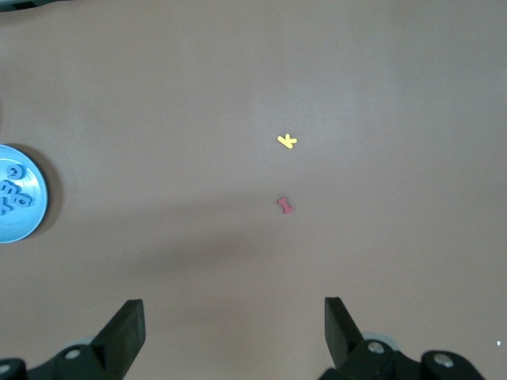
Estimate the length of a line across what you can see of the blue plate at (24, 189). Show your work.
Physical size: about 16.5 cm
Opposite edges: (24, 154), (24, 237)
Size in pixels = 237 - 154 = 83 px
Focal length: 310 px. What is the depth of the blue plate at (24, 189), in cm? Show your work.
Distance from the camera = focal length * physical size / size in pixels = 310 * 16.5 / 83 = 61.6 cm
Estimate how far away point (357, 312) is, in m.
0.629
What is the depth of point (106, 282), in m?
0.639
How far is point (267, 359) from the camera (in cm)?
64.7
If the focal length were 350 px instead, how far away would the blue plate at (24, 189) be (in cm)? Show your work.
Distance from the camera = focal length * physical size / size in pixels = 350 * 16.5 / 83 = 69.6 cm
